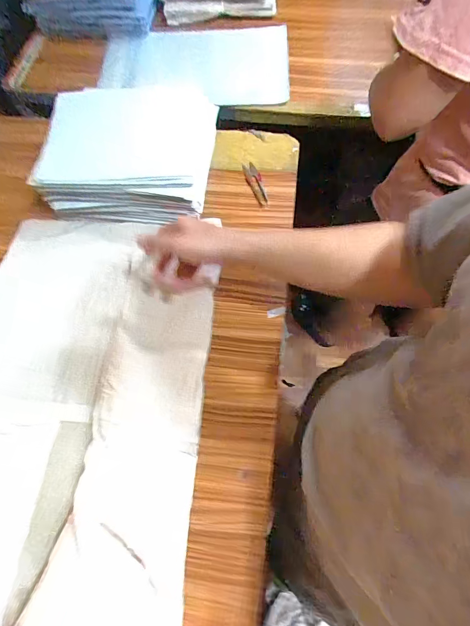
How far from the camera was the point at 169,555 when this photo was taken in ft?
1.43

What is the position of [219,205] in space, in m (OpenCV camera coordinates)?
(-0.028, -0.195, 0.641)

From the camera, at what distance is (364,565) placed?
0.854 ft

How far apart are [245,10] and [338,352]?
1.07 metres

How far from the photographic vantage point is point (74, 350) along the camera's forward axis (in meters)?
0.55

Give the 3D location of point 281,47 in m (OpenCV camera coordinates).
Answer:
(0.111, -0.640, 0.850)

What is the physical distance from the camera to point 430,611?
18.4cm

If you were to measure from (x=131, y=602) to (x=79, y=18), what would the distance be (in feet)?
3.35

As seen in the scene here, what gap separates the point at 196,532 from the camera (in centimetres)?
45.4

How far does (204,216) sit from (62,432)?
402 millimetres

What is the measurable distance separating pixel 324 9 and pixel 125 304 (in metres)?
0.82

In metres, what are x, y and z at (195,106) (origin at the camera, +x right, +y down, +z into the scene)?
(-0.070, -0.364, 0.624)

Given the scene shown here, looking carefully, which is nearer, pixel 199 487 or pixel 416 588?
pixel 416 588

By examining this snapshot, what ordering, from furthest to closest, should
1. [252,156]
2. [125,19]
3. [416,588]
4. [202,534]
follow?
1. [125,19]
2. [252,156]
3. [202,534]
4. [416,588]

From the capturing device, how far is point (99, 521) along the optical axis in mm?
420

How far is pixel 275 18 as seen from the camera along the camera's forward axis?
77.5 centimetres

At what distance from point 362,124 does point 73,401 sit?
0.75 m

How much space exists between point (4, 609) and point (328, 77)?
3.366 ft

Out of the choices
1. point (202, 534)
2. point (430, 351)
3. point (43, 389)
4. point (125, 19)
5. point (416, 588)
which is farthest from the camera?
point (125, 19)

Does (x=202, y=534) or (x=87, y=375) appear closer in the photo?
(x=202, y=534)

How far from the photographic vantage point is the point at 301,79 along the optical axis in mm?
746

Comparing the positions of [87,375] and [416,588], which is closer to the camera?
[416,588]

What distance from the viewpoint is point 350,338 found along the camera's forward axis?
1.35m
